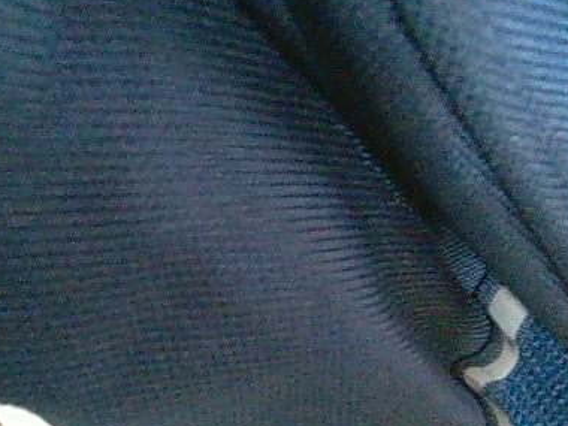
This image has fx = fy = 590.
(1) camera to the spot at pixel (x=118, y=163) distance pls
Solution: About 60 millimetres.
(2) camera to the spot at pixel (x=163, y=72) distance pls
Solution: About 62 millimetres.
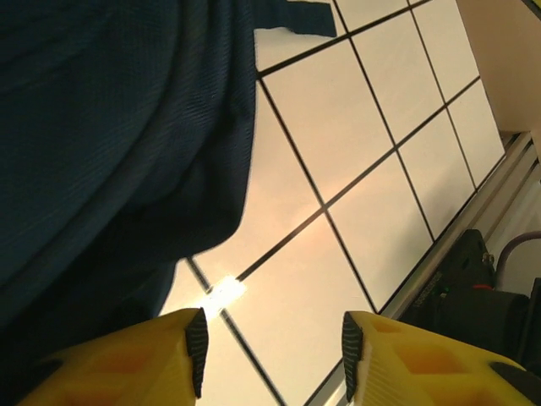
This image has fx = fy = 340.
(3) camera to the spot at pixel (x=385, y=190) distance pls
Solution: About 278 millimetres.
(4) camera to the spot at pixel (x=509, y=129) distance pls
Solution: About 463 millimetres.
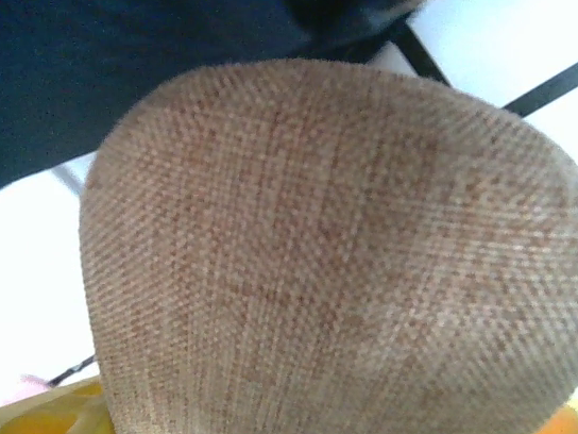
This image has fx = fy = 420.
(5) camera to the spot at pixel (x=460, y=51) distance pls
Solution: About 78 millimetres.
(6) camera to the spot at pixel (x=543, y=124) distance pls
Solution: About 80 millimetres.
